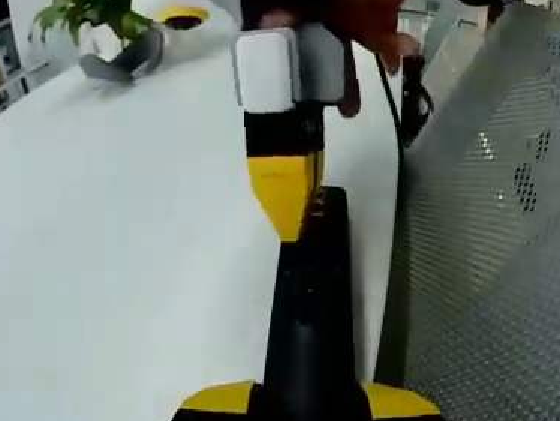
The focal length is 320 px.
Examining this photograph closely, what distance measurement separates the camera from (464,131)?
169 millimetres

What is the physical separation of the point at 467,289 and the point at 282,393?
97 mm

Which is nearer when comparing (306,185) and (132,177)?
(306,185)

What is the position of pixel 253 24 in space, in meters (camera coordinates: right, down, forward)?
(-0.010, -0.063, 0.095)

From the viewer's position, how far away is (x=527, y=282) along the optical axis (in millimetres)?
95

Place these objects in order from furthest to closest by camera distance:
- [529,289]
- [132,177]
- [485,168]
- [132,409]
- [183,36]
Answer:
[183,36]
[132,177]
[485,168]
[132,409]
[529,289]

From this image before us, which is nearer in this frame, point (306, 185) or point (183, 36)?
point (306, 185)

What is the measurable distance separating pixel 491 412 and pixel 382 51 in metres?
0.163

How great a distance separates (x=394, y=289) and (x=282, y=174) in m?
0.105

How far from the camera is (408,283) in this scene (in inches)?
6.70

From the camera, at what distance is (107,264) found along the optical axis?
0.187m

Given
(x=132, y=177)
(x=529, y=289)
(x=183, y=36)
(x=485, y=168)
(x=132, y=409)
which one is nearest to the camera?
(x=529, y=289)

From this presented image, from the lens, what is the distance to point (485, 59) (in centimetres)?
15.8

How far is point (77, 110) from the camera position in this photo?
447 millimetres

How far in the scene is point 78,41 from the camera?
1.755 feet

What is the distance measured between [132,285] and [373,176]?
18.0 centimetres

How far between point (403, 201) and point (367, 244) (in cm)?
5.6

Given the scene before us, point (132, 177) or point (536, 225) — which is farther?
point (132, 177)

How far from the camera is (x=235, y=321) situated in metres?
0.151

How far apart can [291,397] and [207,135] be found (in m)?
0.257

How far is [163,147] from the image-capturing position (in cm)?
29.3

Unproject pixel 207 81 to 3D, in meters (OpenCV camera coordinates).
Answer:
(-0.110, -0.190, 0.434)

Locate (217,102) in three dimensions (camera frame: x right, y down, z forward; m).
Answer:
(-0.077, -0.130, 0.363)
